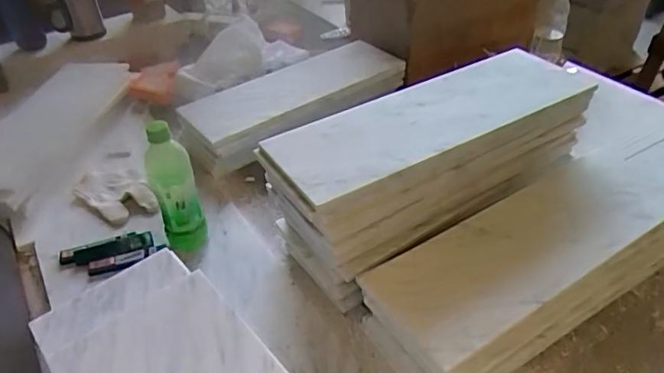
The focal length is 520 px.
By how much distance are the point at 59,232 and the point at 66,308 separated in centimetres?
35.2

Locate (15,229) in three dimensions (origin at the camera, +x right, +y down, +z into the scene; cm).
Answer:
(-51.4, 7.0, 84.1)

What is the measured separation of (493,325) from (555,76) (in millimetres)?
386

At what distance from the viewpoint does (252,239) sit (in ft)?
2.634

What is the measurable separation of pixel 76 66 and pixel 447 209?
0.969 m

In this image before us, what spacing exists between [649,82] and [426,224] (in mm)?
2137

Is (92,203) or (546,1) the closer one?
(92,203)

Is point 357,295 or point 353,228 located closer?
point 353,228

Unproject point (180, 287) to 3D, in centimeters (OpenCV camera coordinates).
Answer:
(-14.8, 9.9, 50.4)

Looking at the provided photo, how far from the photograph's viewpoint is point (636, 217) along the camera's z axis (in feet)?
2.209

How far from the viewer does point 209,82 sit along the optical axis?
1.153 meters

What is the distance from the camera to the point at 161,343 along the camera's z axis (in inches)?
17.71

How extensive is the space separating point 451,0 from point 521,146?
43.6cm

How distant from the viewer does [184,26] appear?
155.8 cm

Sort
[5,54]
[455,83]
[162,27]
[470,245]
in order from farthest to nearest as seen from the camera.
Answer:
[162,27], [5,54], [455,83], [470,245]

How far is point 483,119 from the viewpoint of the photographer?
771 millimetres

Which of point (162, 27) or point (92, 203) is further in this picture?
point (162, 27)

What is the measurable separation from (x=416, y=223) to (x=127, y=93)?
0.811 m

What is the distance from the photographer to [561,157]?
808 millimetres

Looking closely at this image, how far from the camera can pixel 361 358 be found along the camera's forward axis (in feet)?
2.072

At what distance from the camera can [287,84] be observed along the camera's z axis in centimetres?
117.0

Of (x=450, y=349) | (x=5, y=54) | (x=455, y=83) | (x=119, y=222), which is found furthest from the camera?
(x=5, y=54)

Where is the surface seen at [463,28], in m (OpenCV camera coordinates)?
(0.289, -0.346, 1.131)
